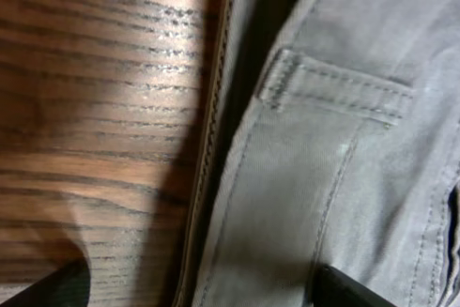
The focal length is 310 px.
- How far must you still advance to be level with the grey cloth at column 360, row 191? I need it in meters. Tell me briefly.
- 0.012 m.
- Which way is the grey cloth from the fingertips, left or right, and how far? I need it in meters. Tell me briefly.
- About 0.050 m to the right, I think.
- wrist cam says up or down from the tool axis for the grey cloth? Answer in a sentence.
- I'd say up.
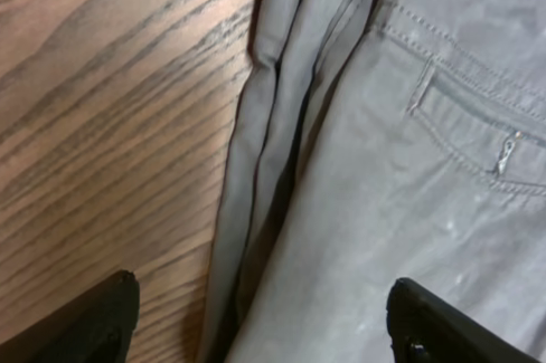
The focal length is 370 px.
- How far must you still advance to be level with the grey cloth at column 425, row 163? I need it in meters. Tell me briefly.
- 0.091 m.
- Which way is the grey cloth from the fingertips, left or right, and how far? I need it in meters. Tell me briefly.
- About 0.080 m to the right, I think.
